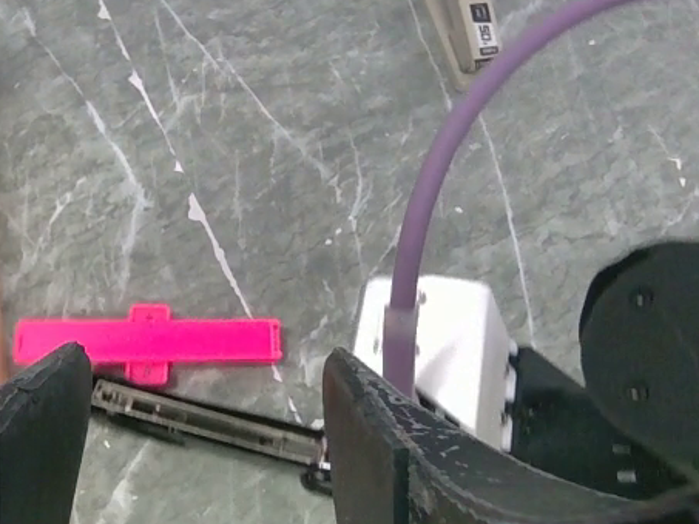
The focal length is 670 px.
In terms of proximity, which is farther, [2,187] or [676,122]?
[676,122]

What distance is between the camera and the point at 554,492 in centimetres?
7.4

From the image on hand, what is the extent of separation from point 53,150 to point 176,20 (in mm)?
147

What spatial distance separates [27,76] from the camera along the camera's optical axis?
1.542ft

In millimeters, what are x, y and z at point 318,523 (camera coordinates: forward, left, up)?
(375, 18, -147)

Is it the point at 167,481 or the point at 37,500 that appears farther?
the point at 167,481

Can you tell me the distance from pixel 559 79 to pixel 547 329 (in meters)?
0.203

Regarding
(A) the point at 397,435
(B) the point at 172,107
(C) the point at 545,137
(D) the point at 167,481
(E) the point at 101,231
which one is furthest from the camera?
(C) the point at 545,137

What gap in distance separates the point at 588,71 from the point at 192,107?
0.300 meters

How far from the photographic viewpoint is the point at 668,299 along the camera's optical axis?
0.623ft

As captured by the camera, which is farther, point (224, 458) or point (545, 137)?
point (545, 137)

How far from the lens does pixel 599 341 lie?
0.643 feet

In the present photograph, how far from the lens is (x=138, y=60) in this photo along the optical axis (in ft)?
1.605

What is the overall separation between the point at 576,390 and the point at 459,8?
31.5 centimetres

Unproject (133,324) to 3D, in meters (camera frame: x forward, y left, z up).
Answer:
(0.392, 0.132, -0.038)

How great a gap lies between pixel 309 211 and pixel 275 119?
7.9 cm

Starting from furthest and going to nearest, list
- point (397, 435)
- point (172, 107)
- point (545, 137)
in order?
point (545, 137) → point (172, 107) → point (397, 435)

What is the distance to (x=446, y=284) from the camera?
0.800 feet

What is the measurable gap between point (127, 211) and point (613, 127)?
354mm

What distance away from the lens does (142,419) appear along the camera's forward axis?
1.214 feet

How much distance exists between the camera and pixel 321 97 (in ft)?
1.632

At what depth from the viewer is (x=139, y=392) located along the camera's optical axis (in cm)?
38.3

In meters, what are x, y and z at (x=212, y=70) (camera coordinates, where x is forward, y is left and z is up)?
(0.495, 0.104, 0.145)
